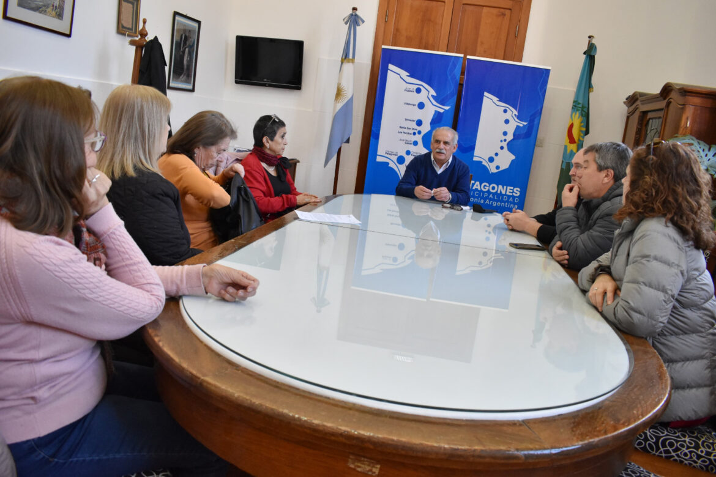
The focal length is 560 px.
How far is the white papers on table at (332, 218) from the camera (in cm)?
270.5
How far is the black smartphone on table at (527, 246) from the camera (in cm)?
258.0
